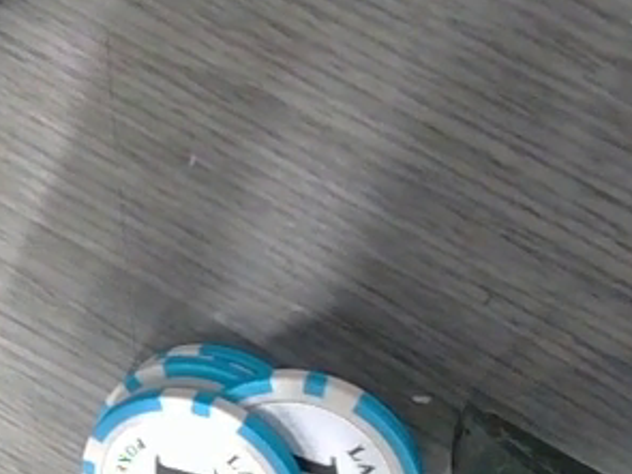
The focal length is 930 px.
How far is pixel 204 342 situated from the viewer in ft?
0.522

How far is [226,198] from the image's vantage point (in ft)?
0.489

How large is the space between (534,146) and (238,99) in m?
0.044

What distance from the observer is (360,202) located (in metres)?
0.144

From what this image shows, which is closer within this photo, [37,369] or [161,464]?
[161,464]

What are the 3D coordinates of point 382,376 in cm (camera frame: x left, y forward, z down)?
(-1.0, 15.4, 2.3)

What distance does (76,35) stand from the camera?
145mm

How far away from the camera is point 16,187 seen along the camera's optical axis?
6.17 inches

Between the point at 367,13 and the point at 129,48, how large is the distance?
0.037 metres

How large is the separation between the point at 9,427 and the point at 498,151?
0.350 feet

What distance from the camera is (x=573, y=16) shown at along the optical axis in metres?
0.130

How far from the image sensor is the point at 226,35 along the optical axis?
140mm

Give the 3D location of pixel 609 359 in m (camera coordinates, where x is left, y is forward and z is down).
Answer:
(-0.044, 0.145, 0.019)

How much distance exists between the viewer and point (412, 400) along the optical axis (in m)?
0.154

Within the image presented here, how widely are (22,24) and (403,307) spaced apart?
2.97 inches

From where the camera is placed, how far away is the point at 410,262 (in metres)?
0.146

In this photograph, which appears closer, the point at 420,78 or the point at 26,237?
the point at 420,78

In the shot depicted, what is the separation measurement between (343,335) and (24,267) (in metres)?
0.058

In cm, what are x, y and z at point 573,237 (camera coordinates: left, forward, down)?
(-3.6, 14.0, 0.0)
